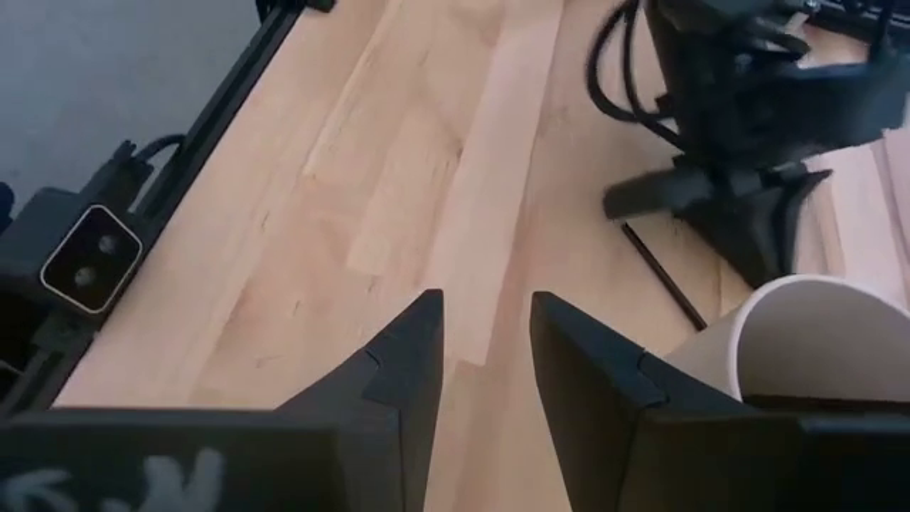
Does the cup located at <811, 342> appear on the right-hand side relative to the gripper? Yes
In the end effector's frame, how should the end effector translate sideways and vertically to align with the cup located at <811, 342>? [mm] Right by 124 mm, down by 33 mm
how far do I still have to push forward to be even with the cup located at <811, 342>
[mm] 53 mm
